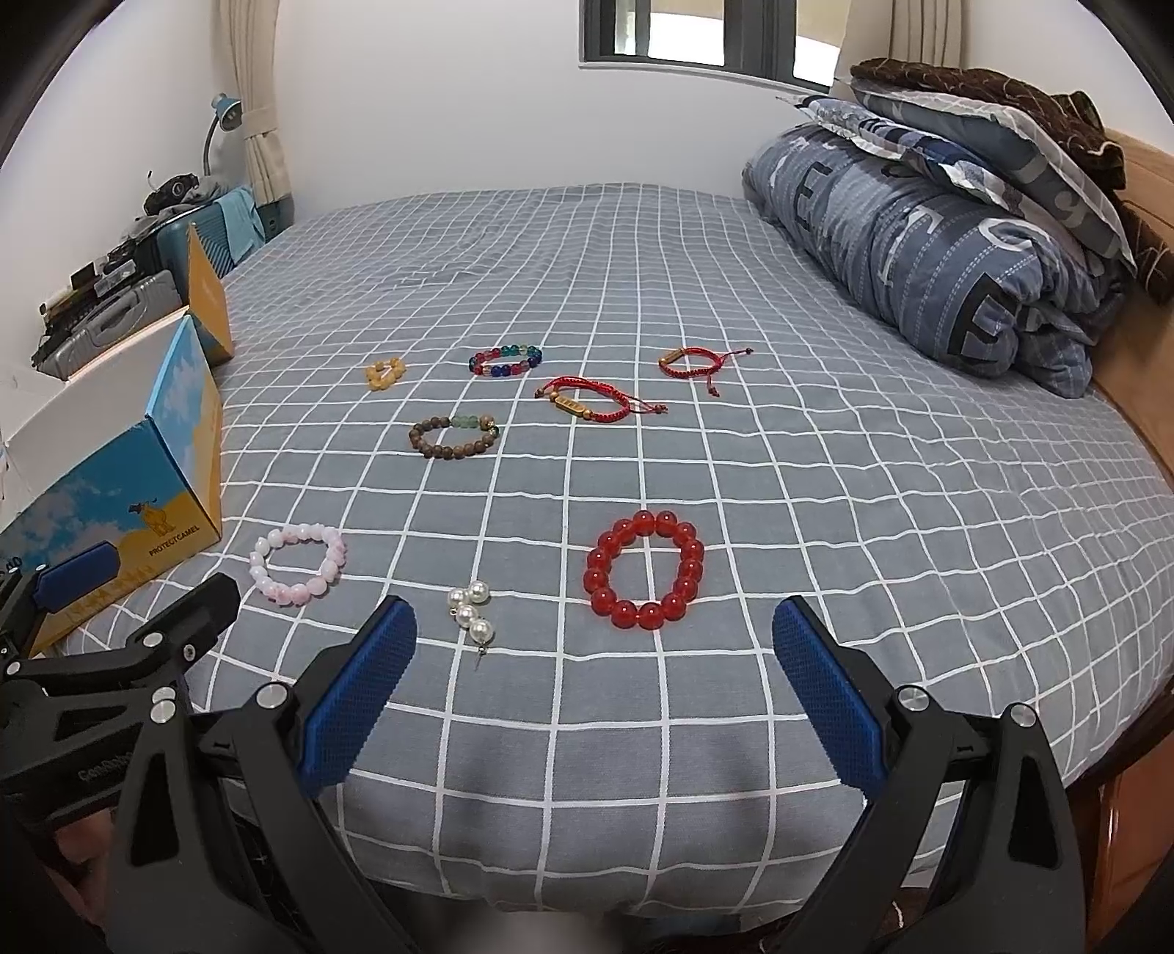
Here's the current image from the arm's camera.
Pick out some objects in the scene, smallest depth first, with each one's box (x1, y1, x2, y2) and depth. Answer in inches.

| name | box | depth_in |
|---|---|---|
| pearl hair accessory | [249, 523, 346, 607] | 8.2 |
| pearl hair accessory | [446, 580, 495, 666] | 8.7 |
| red bead bracelet | [583, 510, 705, 630] | 9.1 |
| brown bead bracelet | [409, 415, 500, 460] | 13.0 |
| red braided bracelet | [535, 376, 668, 423] | 14.0 |
| multicolored bead bracelet | [468, 344, 542, 377] | 17.1 |

